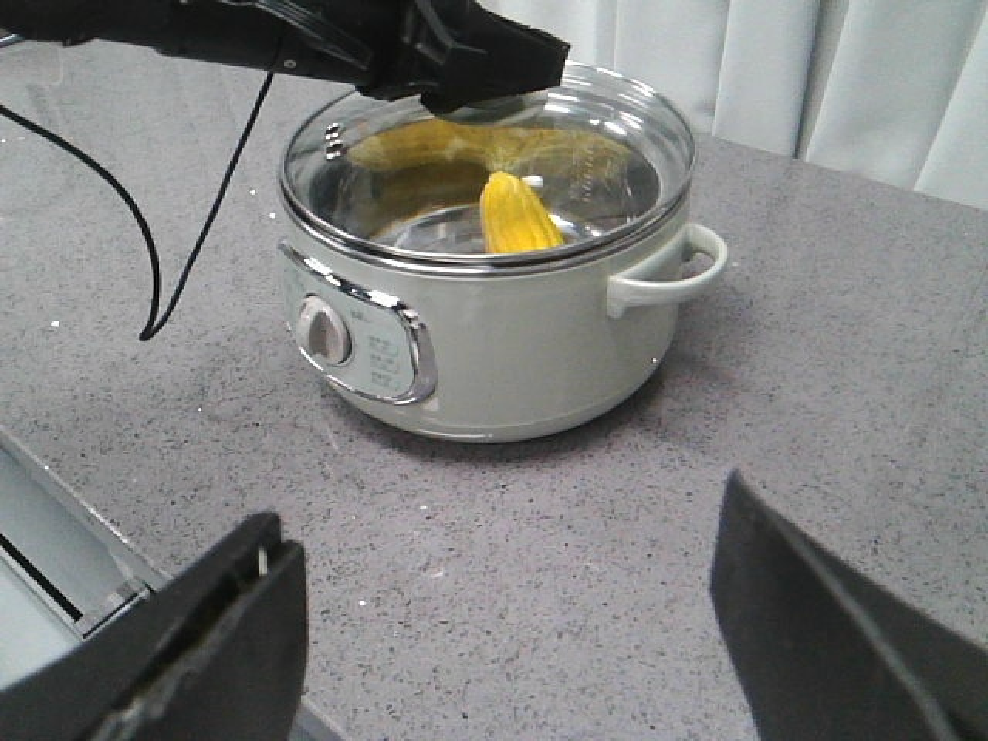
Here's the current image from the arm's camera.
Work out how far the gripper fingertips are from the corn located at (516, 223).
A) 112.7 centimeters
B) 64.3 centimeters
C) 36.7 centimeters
C
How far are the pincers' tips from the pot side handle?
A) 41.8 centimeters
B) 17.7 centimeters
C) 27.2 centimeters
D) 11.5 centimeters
C
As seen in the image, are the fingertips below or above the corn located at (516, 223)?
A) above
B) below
B
